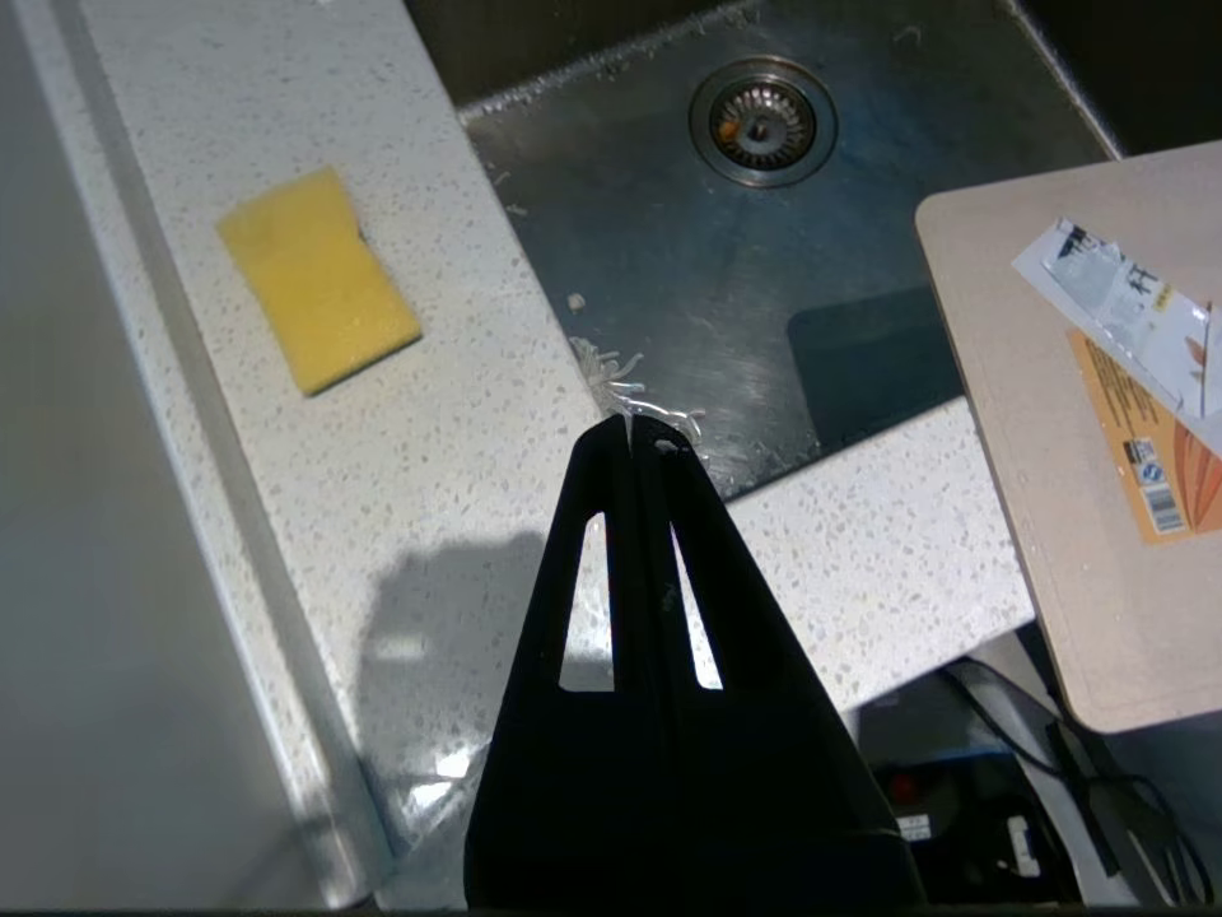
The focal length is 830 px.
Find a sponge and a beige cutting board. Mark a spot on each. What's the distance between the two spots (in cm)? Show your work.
Sponge: pixel (339, 313), depth ≈ 35.8 cm
Beige cutting board: pixel (1209, 622), depth ≈ 34.3 cm
Offset in the image plane ≈ 39.0 cm
Depth offset = 35.8 - 34.3 = 1.5 cm
Distance = √(offset in the image plane² + depth offset²) = √(39.0² + 1.5²) = 39.0 cm
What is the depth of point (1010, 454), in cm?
35.9
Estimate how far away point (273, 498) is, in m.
0.35
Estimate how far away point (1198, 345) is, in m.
0.37
